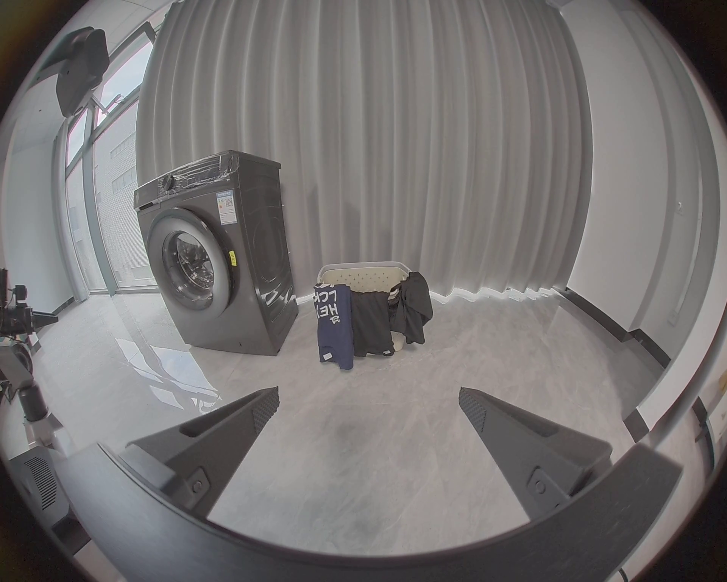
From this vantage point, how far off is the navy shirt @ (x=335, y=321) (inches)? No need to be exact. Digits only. 27
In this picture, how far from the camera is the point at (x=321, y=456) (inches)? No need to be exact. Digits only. 19
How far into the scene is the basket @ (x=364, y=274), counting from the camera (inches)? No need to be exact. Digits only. 37
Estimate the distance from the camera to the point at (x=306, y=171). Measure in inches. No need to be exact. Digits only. 40
